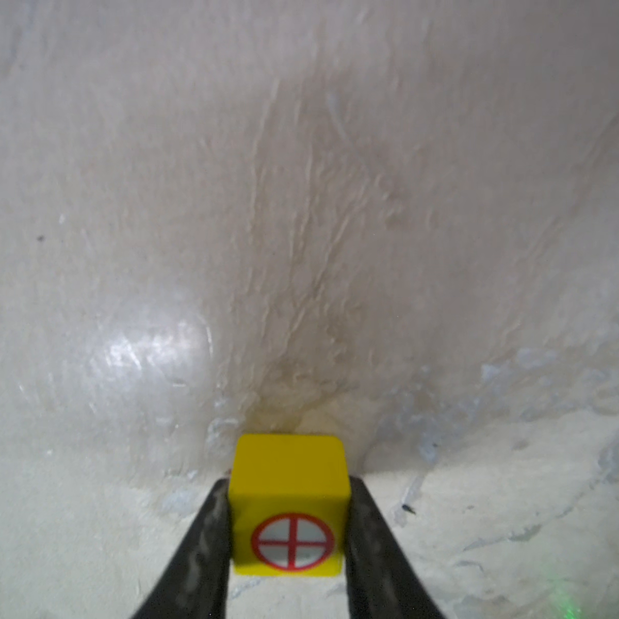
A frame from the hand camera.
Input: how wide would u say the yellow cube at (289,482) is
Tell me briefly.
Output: The yellow cube at (289,482) is approximately 1.1 inches in width.
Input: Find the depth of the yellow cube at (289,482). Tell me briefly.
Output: The z-distance from the camera to the yellow cube at (289,482) is 3.4 inches.
